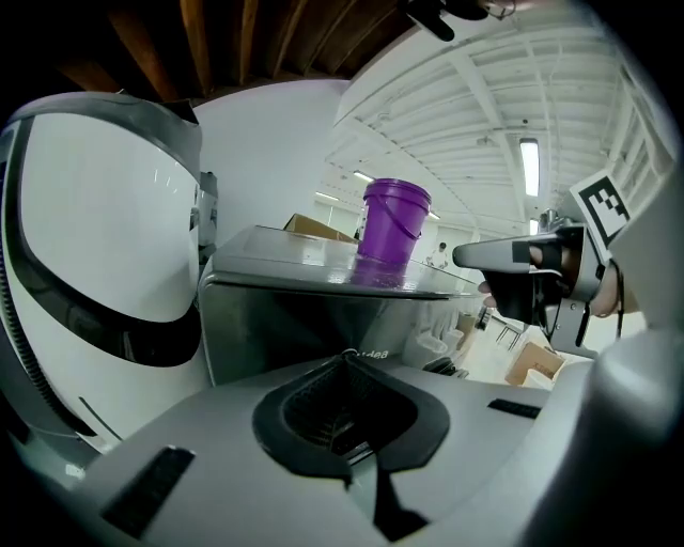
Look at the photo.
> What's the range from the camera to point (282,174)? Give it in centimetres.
119.6 cm.
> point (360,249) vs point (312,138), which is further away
Point (312,138).
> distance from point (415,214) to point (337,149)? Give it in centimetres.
334.7 cm.
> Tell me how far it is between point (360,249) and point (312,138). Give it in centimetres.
147.0 cm.
